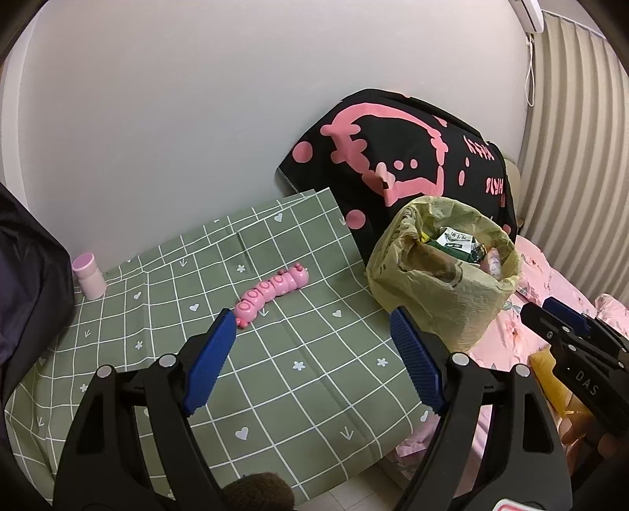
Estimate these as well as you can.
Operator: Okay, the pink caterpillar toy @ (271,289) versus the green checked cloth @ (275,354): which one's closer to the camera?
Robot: The green checked cloth
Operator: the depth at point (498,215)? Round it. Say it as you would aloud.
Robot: Eighty-four centimetres
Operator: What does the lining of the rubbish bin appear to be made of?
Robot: The lining appears to be made of thin plastic.
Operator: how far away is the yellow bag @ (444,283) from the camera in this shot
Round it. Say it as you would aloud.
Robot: Twenty-six centimetres
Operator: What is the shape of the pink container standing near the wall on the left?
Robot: The pink container is roughly cylindrical.
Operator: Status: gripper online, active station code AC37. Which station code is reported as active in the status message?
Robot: Station code AC37
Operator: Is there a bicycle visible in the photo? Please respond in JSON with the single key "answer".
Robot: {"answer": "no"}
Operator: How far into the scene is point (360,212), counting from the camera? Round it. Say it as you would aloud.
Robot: Forty-five centimetres
